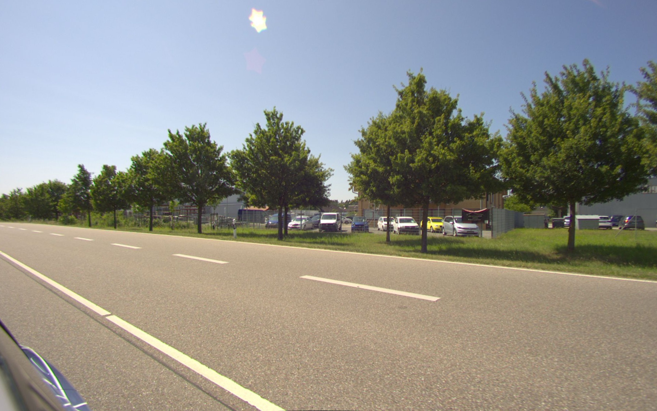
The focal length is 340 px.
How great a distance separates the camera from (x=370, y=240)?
79.9 ft

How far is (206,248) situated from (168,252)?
1.40 m

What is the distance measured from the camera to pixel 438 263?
8.82 metres

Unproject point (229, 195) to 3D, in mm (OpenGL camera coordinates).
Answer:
(-8120, 773, -29478)

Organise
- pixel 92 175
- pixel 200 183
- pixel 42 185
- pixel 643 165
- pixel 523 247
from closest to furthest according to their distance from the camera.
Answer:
1. pixel 643 165
2. pixel 523 247
3. pixel 200 183
4. pixel 92 175
5. pixel 42 185

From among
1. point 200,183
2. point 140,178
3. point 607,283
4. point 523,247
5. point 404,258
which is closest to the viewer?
point 607,283

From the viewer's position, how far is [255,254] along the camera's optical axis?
11191 millimetres

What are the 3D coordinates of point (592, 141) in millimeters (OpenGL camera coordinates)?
(10825, 2431, -13730)

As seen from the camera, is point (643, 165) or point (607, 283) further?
point (643, 165)

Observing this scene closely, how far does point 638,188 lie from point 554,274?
10034 millimetres

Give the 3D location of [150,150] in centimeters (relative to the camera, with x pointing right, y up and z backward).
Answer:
(-1733, 523, -3428)

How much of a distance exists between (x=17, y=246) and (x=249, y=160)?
11593 mm

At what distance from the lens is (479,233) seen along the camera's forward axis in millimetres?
25551

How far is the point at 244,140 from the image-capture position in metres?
20.8

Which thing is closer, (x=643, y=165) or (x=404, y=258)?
(x=404, y=258)

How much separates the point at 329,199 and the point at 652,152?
19914 millimetres

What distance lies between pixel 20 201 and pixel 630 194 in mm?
76511

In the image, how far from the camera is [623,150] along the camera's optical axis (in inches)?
522

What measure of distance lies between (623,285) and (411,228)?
22242 mm

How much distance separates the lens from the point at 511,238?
2076cm

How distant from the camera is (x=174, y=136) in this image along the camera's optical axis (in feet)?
85.7

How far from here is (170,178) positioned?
86.2ft

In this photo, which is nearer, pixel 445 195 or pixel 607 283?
pixel 607 283
